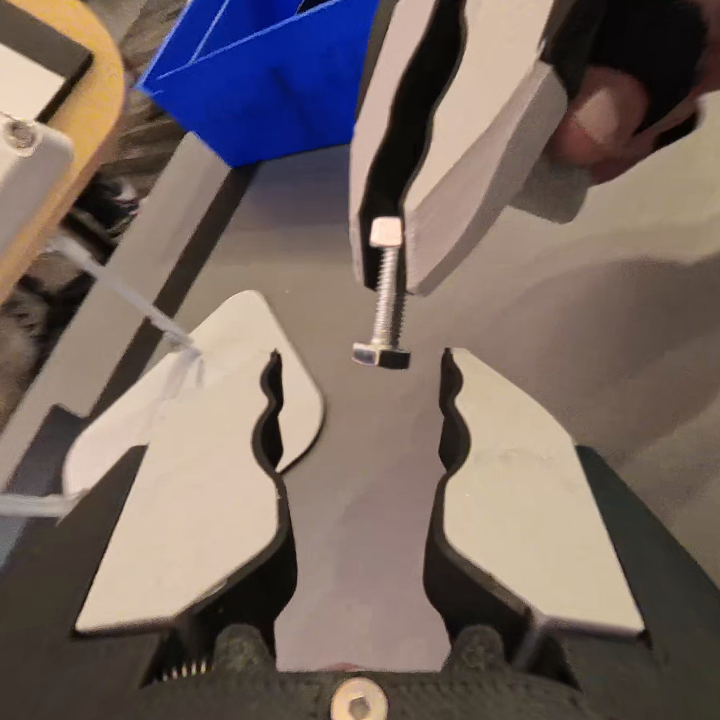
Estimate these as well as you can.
(1) How much is the distance from the surface at (359, 415) to the surface at (174, 361)?
A: 0.495 m
B: 0.301 m
C: 0.812 m
D: 0.184 m
Solution: D: 0.184 m
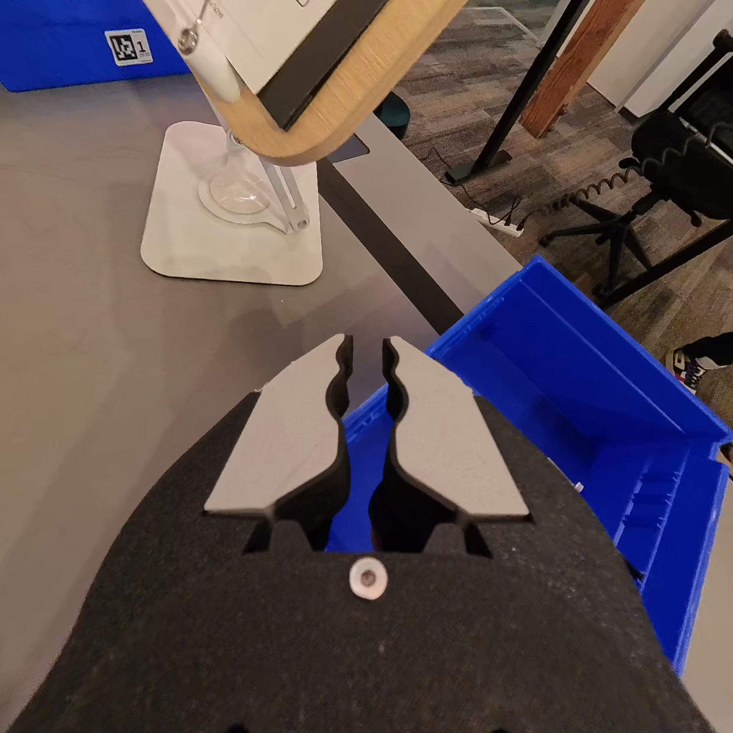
(2) How much is the distance from the surface at (666, 152) to the surface at (669, 554)?
A: 1.676 m
B: 6.061 m
C: 3.949 m
D: 2.573 m
Solution: A: 1.676 m
